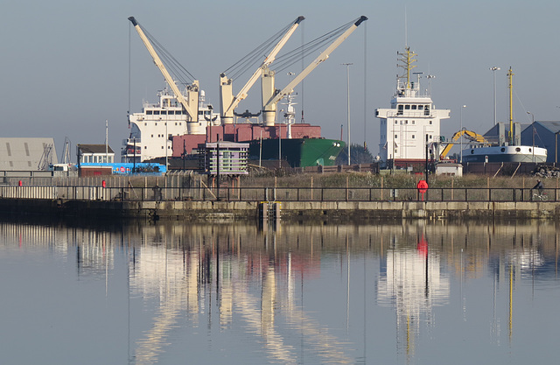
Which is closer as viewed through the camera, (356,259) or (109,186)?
(356,259)

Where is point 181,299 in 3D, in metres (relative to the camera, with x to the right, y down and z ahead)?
(-2.93, 3.49, 24.83)

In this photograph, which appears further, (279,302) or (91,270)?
(91,270)

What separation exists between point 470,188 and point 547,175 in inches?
903

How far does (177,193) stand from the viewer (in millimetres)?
60500

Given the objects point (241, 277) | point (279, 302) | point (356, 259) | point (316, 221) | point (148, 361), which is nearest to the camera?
point (148, 361)

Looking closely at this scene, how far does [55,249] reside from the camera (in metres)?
39.6

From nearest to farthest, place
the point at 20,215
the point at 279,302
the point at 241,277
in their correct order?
the point at 279,302 → the point at 241,277 → the point at 20,215

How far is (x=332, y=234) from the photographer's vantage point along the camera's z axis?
152ft

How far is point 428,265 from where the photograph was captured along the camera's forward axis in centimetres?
3266

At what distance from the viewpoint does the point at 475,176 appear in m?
75.1

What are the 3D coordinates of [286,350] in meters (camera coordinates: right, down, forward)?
(0.15, 3.74, 18.56)

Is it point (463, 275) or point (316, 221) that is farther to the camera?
point (316, 221)

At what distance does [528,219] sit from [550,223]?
2.52 metres

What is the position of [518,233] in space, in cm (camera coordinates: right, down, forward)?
(1362, 290, 4759)

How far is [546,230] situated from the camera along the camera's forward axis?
49562 mm

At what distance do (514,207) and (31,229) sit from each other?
1282 inches

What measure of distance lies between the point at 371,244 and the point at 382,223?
14.1 metres

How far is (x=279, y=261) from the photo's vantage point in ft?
111

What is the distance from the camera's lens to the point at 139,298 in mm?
25250

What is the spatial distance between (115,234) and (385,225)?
679 inches

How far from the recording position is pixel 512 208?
58.5 m

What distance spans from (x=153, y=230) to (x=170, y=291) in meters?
23.0
